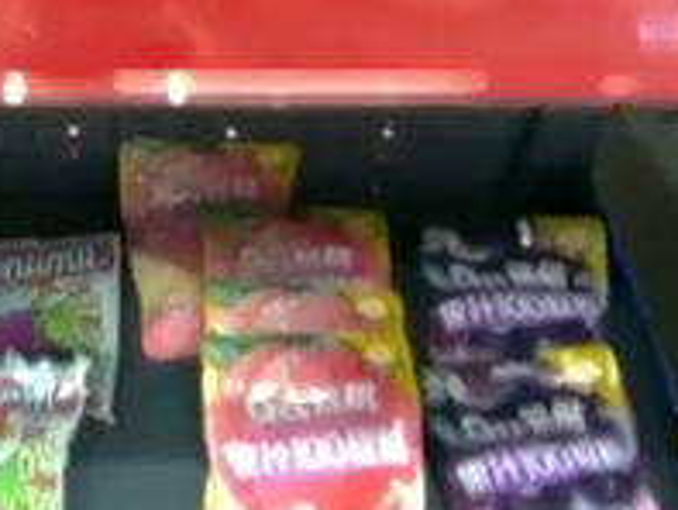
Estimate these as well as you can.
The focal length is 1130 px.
Depth of point 676,222 from the viewer?
(A) 1.3 in (B) 8.7 in (C) 2.5 in (D) 4.7 in
Answer:
(D) 4.7 in
how far is it point 418,284 to point 400,46
(A) 27.8 in (B) 17.5 in (C) 11.0 in (D) 44.1 in
Answer:
(B) 17.5 in
Point 400,46 and point 480,263: which is further from the camera?
(A) point 400,46 (B) point 480,263
Answer:
(B) point 480,263
Can you tell how far point 18,401 is from the camera?
(A) 22.7 in (B) 101.0 in (C) 47.8 in (D) 10.7 in
Answer:
(A) 22.7 in
Estimate the distance from the camera to point 418,284.
(A) 15.6 in (B) 27.7 in
Answer:
(B) 27.7 in
